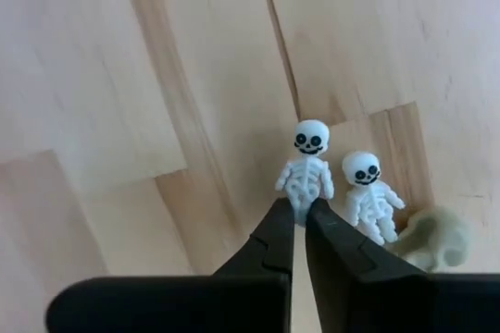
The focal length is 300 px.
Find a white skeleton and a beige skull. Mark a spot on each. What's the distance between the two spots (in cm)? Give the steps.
White skeleton: at (306, 166), depth ~ 10.7 cm
Beige skull: at (439, 238), depth ~ 11.4 cm
Gap in the image plane ~ 5.8 cm
Depth gap = 11.4 - 10.7 = 0.7 cm
Total distance = sqrt(gap in the image plane**2 + depth gap**2) = sqrt(5.8**2 + 0.7**2) = 5.8 cm
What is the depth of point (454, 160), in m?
0.117
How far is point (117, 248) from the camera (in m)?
0.117
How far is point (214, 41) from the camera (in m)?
0.105
